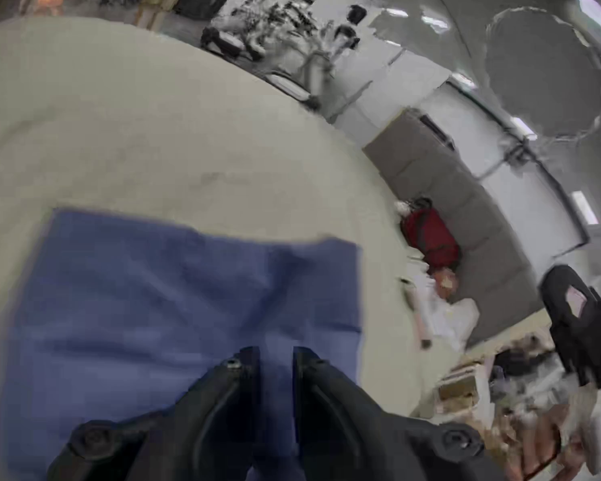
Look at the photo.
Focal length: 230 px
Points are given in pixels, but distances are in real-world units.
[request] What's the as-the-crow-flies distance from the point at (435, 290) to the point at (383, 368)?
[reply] It comes to 17.6 inches.
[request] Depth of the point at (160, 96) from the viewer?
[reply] I'd say 9.7 inches.
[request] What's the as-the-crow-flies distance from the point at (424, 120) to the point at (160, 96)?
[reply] roughly 189.4 inches
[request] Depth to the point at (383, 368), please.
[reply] Around 10.1 inches.
